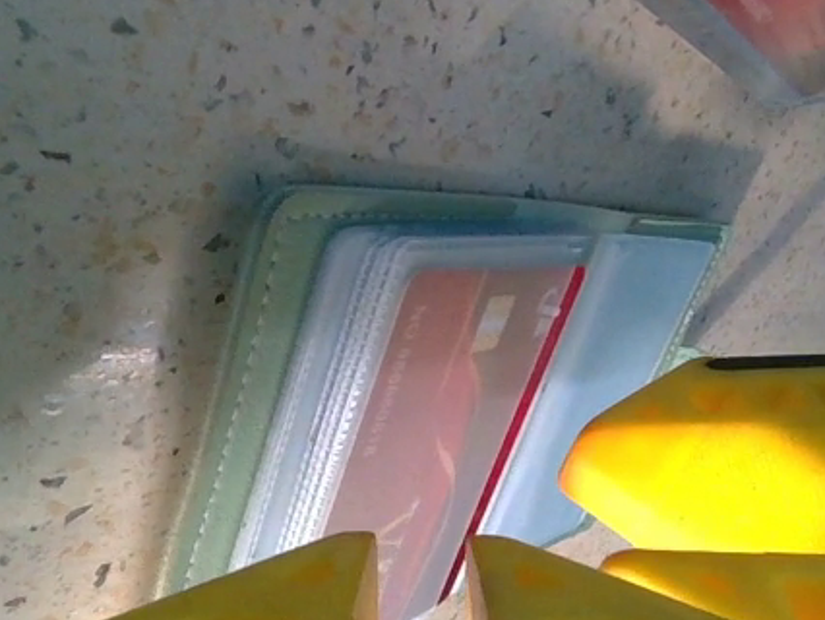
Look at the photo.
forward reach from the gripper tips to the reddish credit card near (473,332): 0.044 meters.
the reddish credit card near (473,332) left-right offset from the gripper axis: Right: 0.009 meters.
